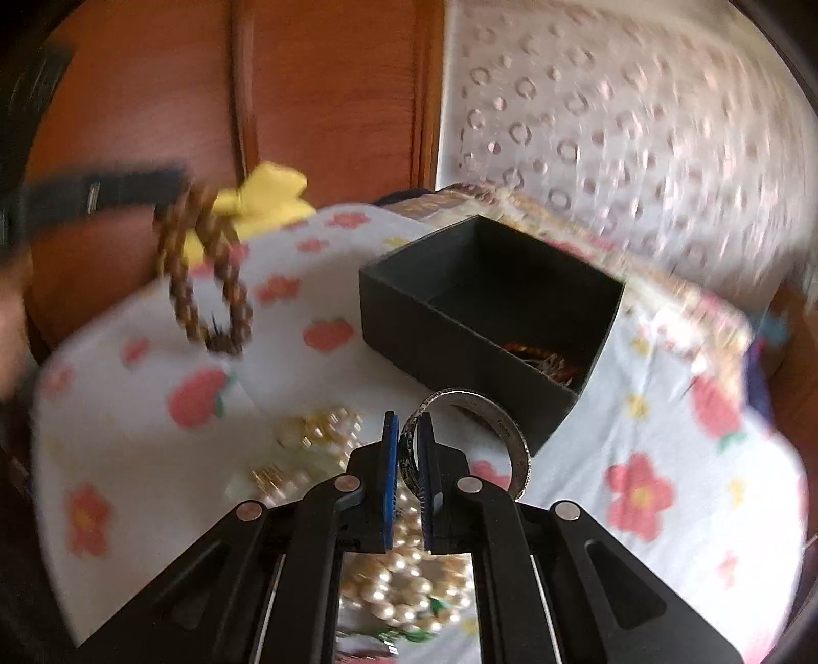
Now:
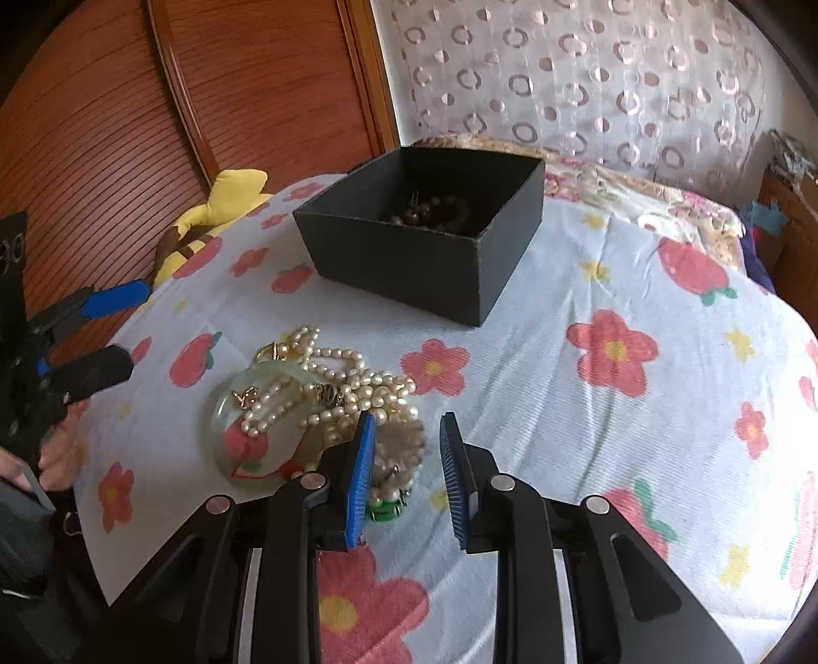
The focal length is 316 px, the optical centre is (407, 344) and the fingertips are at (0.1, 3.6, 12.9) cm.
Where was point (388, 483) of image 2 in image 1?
[428, 616]
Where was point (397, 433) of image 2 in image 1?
[439, 568]
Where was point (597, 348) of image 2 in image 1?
[629, 493]
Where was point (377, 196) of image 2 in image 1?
[442, 268]
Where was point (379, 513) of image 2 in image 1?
[414, 638]
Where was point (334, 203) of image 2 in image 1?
[399, 266]
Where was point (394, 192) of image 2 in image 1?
[459, 267]
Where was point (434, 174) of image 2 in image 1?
[507, 262]
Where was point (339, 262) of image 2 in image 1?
[397, 343]
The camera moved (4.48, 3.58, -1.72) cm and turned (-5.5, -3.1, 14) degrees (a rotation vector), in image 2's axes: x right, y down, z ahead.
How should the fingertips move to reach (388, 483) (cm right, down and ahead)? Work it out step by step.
Match in image 1: (428, 616)
Lens distortion: too large to triangulate
Depth by eye ≈ 11.1 cm
Right of the camera ≈ -0.7 cm
Down from the camera ≈ 5.3 cm
Offset = (right, down, depth) - fingertips = (-0.7, 5.3, 11.1) - (0.1, 3.6, 12.9) = (-0.8, 1.7, -1.8) cm
Would the fingertips close on that exact spot? maybe
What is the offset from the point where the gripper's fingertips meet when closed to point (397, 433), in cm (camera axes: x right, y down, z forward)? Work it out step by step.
Match in image 1: (439, 568)
Lens distortion: too large to triangulate
Depth by eye ≈ 12.4 cm
Right of the camera = (x - centre x) * depth / focal length = (397 - 407) * 12.4 / 316 = -0.4 cm
Down from the camera = (y - centre y) * depth / focal length = (433 - 344) * 12.4 / 316 = 3.5 cm
Offset = (right, down, depth) - fingertips = (-0.4, 3.5, 12.4) - (0.1, 3.6, 12.9) = (-0.5, -0.1, -0.5) cm
Would the fingertips close on that exact spot? yes
